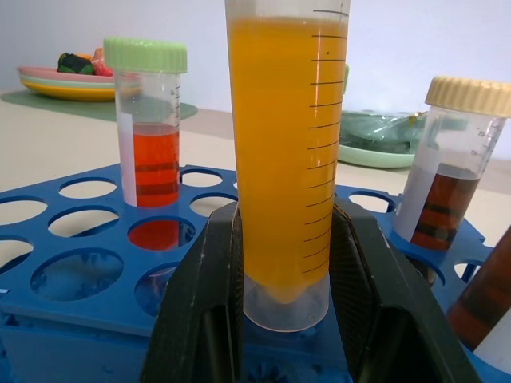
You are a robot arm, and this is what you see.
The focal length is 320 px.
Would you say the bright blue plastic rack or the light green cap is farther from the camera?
light green cap

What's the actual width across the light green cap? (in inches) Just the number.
0.5

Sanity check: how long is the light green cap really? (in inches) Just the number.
1.4

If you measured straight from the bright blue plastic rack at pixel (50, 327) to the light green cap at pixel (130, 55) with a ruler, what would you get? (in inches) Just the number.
4.4

